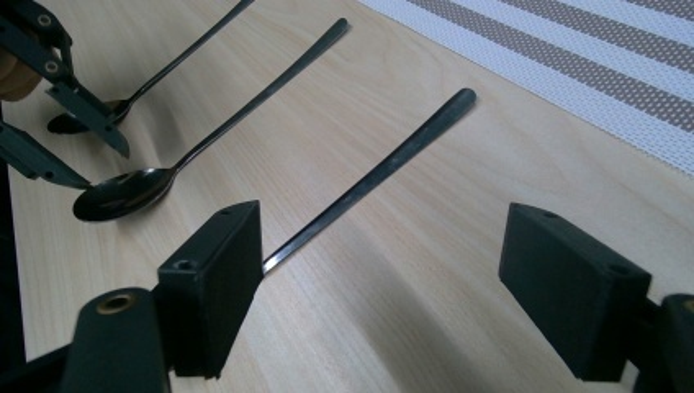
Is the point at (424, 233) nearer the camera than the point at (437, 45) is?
yes
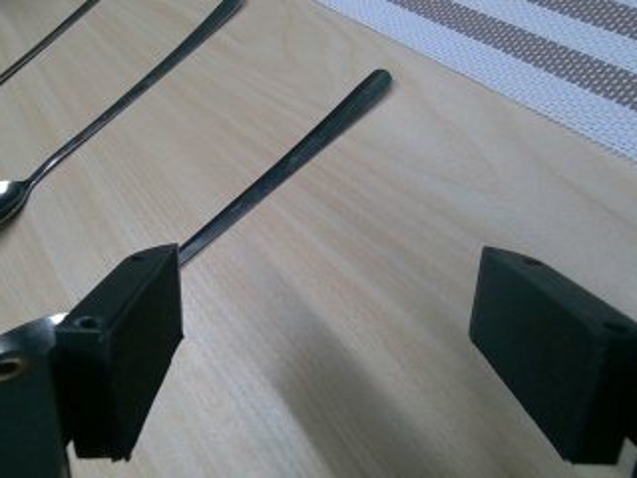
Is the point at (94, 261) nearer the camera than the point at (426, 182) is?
no
